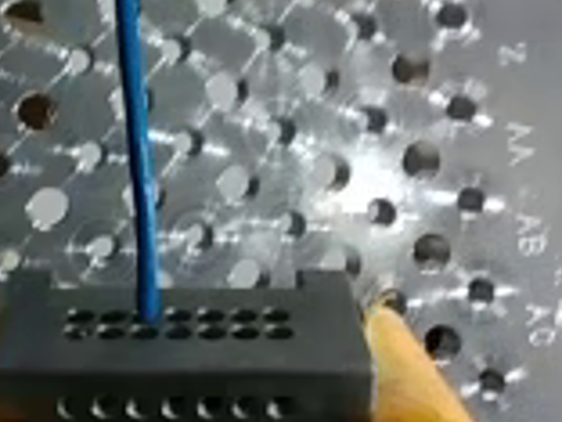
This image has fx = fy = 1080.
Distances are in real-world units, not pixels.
The distance from pixel (27, 167) to pixel (34, 73) is 1.9 centimetres.
Measured from the camera, pixel (34, 73) is 21.6 centimetres away.
Pixel (70, 214) and pixel (185, 247) sit about 2.5 centimetres from each other.
Measured from the camera, pixel (70, 214) is 21.9 centimetres away.
The real-world distance between pixel (66, 77) and pixel (455, 366) is approximately 10.4 centimetres.
